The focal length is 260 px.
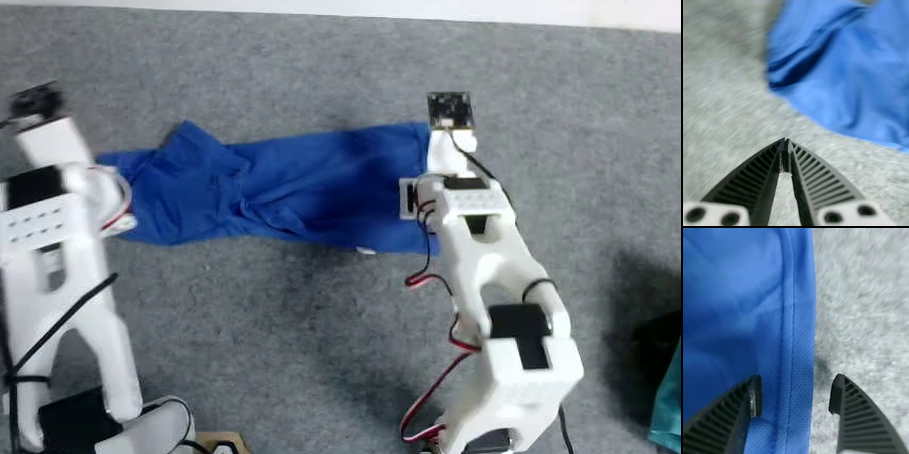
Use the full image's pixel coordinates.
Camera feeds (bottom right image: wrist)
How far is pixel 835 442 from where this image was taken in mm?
139

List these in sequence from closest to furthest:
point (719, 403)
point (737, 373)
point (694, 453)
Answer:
point (694, 453), point (719, 403), point (737, 373)

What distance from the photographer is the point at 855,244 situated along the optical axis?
151mm

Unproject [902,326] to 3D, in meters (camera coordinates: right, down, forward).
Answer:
(0.060, -0.008, 0.145)

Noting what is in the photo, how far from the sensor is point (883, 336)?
0.474 feet

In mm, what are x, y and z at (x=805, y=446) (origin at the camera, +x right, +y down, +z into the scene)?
(5, 55, 135)

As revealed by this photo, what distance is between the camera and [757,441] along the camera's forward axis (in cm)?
13.1

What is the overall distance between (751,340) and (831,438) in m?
0.068

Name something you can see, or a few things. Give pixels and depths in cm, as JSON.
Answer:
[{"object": "blue shirt", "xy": [692, 312], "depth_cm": 13.6}]

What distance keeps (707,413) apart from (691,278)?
0.258 ft

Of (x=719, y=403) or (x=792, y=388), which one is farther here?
(x=792, y=388)

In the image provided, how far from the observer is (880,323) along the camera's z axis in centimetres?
14.5

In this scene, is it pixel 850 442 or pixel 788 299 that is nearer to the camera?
pixel 850 442

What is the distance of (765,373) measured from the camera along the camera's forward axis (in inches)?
5.38

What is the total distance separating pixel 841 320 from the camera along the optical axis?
14.6cm

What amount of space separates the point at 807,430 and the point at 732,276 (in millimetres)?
92

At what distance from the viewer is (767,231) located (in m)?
0.146

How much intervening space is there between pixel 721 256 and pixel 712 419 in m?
0.089
